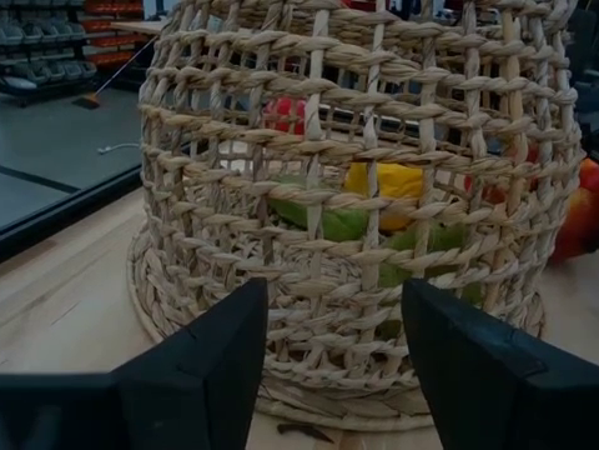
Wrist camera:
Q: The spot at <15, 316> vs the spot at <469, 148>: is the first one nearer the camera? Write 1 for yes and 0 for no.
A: 0
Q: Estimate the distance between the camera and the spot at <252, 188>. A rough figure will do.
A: Relative to the camera, the spot at <252, 188> sits at a depth of 19 centimetres.
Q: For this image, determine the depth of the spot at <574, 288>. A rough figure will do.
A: The depth of the spot at <574, 288> is 39 centimetres.
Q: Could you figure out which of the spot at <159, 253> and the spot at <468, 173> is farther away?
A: In terms of distance to the camera, between the spot at <159, 253> and the spot at <468, 173> the larger belongs to the spot at <159, 253>.
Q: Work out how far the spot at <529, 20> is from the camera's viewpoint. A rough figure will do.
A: The spot at <529, 20> has a depth from the camera of 21 centimetres.
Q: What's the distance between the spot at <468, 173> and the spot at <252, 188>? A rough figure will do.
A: The straight-line distance between the spot at <468, 173> and the spot at <252, 188> is 10 centimetres.
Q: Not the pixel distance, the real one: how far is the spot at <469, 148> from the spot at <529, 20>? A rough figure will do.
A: The direct distance between the spot at <469, 148> and the spot at <529, 20> works out to 8 centimetres.
